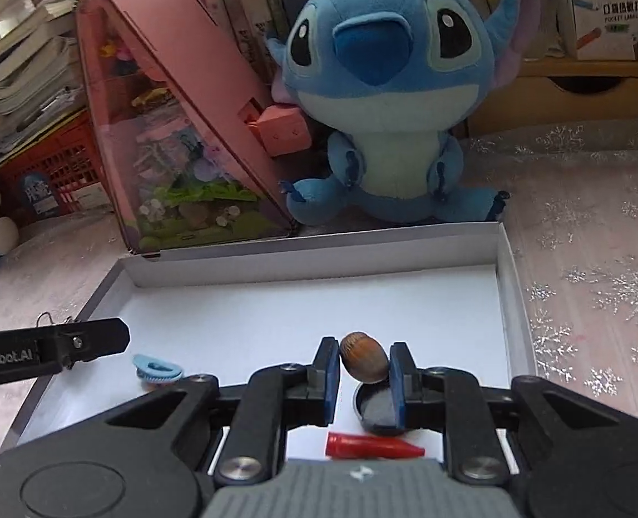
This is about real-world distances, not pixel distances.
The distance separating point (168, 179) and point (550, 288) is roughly 30.5cm.
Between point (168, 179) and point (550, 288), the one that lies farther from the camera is point (168, 179).
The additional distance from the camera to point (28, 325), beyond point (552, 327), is 15.0cm.
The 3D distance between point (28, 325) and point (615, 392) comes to 48.6cm.
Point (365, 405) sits 19.3cm from the camera.
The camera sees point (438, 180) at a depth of 26.6cm.
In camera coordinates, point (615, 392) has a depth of 15.8cm.
